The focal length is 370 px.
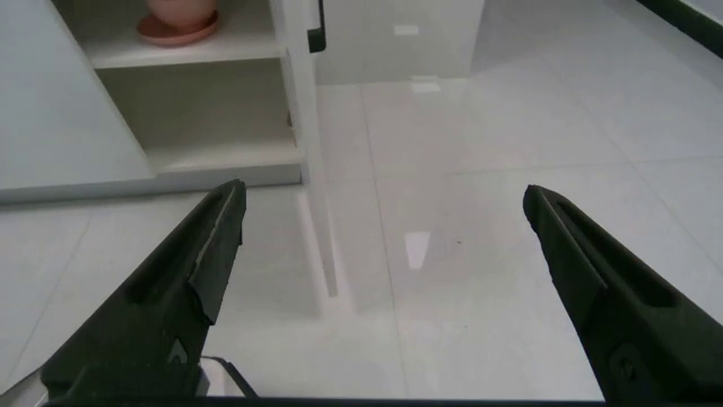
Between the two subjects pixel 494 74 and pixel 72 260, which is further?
pixel 494 74

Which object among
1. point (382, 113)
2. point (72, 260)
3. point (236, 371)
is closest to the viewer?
point (236, 371)

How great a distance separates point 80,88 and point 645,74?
1.681 meters

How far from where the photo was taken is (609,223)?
2.929 ft

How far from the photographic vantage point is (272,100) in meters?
1.003

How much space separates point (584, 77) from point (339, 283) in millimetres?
1136

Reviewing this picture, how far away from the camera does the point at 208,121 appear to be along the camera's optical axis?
0.955 meters

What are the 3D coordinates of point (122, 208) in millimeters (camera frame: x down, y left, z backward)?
(18, 639, -966)

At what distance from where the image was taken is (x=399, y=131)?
1.111 metres

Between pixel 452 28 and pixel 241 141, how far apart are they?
771 millimetres

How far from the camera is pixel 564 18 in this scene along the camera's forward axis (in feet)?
5.053

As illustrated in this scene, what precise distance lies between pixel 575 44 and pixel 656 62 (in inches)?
11.21

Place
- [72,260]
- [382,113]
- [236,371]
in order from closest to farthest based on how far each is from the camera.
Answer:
[236,371], [72,260], [382,113]

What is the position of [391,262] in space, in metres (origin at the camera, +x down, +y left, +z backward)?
(0.139, -0.069, -0.834)

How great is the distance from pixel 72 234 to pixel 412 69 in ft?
3.701

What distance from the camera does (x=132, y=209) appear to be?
961mm

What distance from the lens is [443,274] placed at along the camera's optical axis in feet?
2.674

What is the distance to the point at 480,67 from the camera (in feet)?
4.322

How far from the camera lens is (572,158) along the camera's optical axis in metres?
1.029

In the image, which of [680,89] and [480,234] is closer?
[480,234]

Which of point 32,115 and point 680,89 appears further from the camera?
point 680,89

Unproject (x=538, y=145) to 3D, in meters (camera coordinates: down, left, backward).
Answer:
(-0.166, -0.519, -1.064)

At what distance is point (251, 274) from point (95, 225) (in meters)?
0.467
